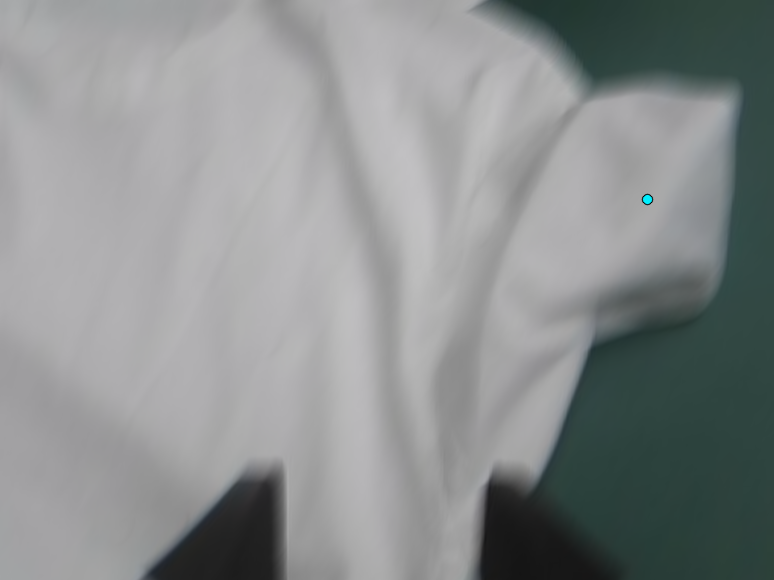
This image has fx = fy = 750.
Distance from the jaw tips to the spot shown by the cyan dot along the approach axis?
6.7 inches
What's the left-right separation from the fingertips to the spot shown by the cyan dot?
right by 3.9 inches
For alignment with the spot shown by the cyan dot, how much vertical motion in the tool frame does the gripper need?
up by 0.8 inches
